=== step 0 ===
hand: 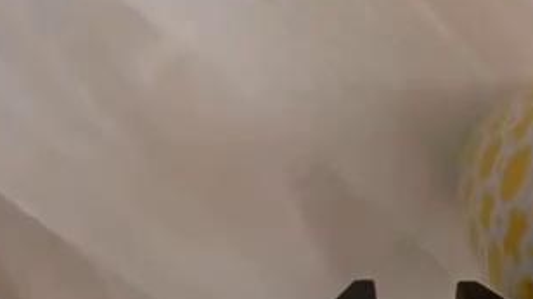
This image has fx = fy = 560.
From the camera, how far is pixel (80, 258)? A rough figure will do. roughly 24cm
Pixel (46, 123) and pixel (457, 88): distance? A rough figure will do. roughly 13cm
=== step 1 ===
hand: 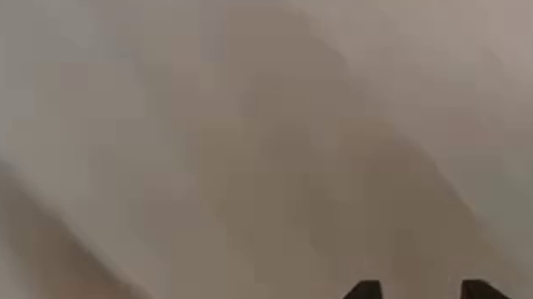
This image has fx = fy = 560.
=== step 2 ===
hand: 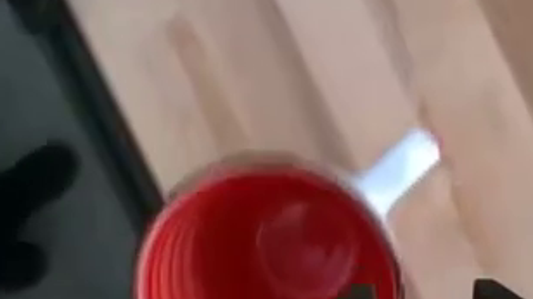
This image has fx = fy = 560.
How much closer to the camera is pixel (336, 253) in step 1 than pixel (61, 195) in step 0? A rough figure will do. 5cm
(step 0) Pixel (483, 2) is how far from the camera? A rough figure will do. roughly 17cm
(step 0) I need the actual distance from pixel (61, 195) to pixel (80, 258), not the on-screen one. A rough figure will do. roughly 6cm
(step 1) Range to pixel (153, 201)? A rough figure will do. roughly 13cm
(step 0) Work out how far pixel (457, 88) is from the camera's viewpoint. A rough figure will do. roughly 17cm
